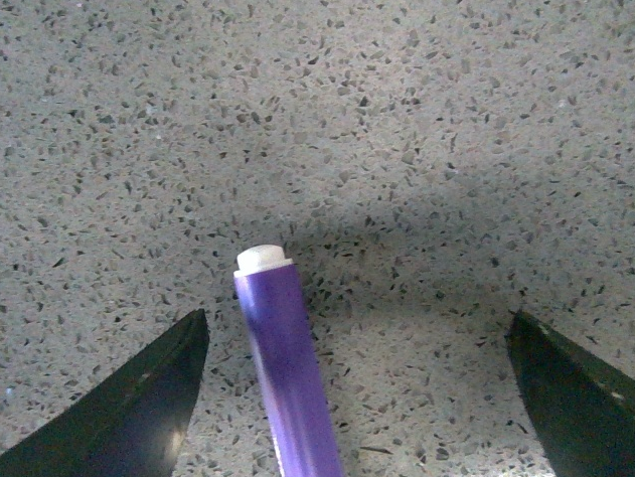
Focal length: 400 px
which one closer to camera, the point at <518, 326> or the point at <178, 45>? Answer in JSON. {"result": "point at <518, 326>"}
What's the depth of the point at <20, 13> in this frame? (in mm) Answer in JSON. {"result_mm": 122}
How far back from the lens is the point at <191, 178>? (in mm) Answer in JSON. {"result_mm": 116}
